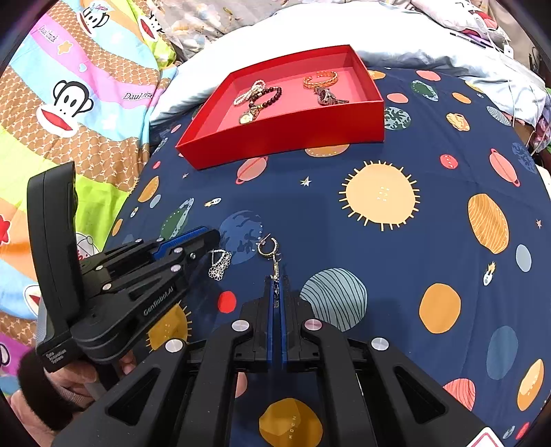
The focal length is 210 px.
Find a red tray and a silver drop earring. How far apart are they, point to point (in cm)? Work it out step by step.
Red tray: pixel (286, 138), depth: about 20.6 cm
Silver drop earring: pixel (219, 263), depth: about 19.1 cm
Difference in the image plane: about 14.1 cm
Depth difference = 20.6 - 19.1 = 1.5 cm
Distance = sqrt(difference in the image plane^2 + depth difference^2) = sqrt(14.1^2 + 1.5^2) = 14.2 cm
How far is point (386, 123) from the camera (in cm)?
19.7
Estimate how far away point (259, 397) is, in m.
0.12
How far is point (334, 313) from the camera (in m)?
0.14
